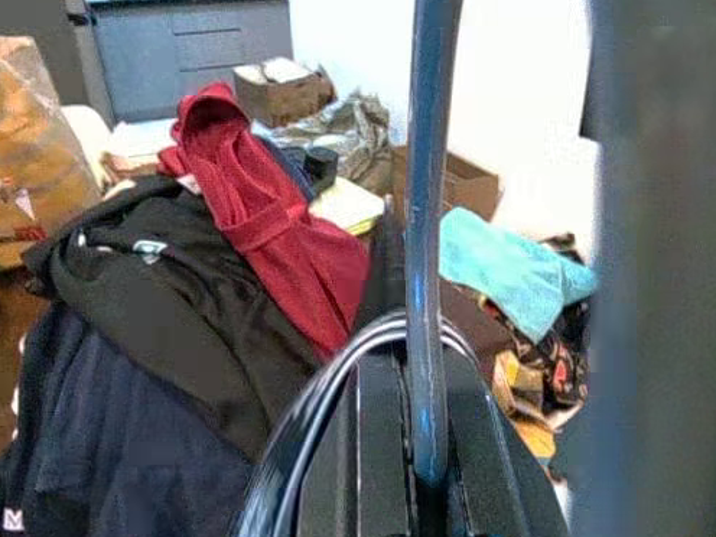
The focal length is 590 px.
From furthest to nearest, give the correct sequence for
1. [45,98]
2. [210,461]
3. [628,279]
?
[45,98], [210,461], [628,279]

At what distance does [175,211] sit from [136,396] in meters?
0.169

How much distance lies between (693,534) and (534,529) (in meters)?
0.016

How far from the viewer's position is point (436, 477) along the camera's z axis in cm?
7.2

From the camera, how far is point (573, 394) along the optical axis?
82.8cm

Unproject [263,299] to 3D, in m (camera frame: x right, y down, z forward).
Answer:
(-0.077, 0.025, 0.476)

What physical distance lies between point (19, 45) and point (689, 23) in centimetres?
88.6

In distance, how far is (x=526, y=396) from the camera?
32.74 inches

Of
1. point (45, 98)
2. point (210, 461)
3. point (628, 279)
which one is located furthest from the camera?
point (45, 98)

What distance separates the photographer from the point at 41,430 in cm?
44.5

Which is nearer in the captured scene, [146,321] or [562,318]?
[146,321]

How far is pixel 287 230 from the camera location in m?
0.479

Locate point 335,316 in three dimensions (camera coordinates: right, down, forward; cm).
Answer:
(-1.9, 4.0, 48.8)

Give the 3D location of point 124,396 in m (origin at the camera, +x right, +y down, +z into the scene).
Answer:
(-0.174, 0.095, 0.435)

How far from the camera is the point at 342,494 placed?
0.222 feet

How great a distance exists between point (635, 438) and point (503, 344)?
59.9 cm

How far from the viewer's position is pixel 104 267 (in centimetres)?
47.2

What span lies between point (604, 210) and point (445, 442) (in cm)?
3.4

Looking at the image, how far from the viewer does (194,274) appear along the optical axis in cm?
47.7

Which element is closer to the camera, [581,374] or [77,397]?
[77,397]

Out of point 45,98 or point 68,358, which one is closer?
point 68,358

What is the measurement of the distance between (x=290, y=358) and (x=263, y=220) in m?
0.113

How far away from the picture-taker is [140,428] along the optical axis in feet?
1.406
